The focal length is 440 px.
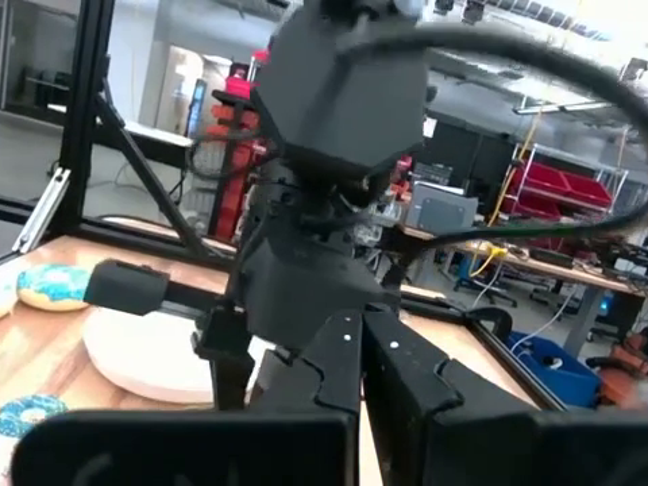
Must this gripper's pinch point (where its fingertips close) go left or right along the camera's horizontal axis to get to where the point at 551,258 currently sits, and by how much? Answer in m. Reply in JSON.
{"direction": "right", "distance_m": 1.311}

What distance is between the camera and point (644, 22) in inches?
155.95

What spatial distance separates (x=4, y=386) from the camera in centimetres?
34.4

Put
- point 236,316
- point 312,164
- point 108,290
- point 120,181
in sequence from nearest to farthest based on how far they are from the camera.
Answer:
1. point 312,164
2. point 108,290
3. point 236,316
4. point 120,181

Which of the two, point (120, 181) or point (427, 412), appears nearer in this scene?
point (427, 412)

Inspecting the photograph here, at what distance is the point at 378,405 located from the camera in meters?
0.087

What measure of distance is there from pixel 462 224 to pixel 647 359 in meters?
1.238

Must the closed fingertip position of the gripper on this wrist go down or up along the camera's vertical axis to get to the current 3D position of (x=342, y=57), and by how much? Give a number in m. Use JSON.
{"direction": "up", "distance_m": 0.087}

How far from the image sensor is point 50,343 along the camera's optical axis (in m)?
0.415

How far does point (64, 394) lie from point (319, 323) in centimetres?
29.6

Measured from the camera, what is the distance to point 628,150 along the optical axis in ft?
15.185

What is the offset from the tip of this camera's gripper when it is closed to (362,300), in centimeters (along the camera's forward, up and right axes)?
(6.7, -0.4, 0.7)

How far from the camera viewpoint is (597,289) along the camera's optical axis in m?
2.703

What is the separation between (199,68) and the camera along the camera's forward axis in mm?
4575

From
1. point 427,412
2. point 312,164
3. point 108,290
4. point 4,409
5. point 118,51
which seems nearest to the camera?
point 427,412

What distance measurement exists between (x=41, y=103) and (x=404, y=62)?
5.546 meters

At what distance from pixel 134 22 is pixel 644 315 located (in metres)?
5.273

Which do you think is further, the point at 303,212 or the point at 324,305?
the point at 303,212

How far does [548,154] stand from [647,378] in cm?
284.0

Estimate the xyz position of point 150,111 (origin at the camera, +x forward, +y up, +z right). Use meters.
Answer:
(4.576, 1.381, -1.822)

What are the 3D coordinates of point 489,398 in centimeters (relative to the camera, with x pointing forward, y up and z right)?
(6.2, -2.2, 2.3)

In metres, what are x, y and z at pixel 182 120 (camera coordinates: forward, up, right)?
(4.602, 1.286, -1.487)

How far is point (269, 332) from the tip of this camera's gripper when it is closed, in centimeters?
6.9

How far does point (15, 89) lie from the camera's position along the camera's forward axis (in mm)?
4502

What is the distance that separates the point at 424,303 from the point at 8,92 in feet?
17.476

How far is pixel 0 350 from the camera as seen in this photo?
38.6 cm

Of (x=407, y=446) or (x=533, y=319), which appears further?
(x=533, y=319)
